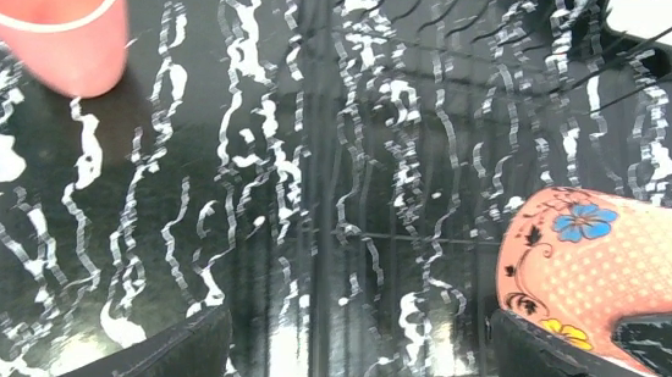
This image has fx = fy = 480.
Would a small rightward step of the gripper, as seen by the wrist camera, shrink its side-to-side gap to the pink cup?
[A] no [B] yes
[A] no
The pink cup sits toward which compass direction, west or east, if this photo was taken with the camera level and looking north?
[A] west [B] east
[A] west
